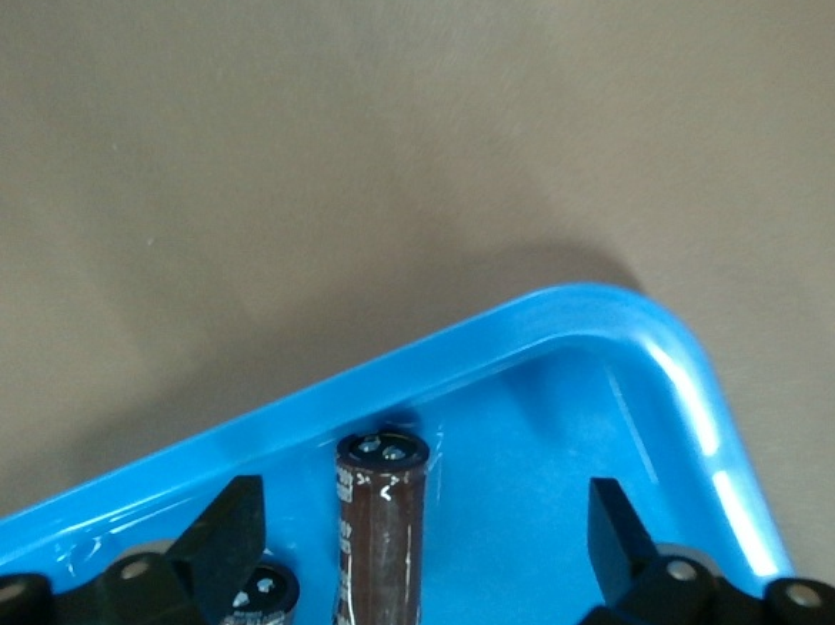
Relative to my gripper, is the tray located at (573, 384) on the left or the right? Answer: right
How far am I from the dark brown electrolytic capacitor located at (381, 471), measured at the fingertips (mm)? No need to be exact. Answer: 18
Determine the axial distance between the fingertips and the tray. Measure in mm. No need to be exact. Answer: 16
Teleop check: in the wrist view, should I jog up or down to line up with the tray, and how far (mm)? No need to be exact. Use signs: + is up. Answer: 33
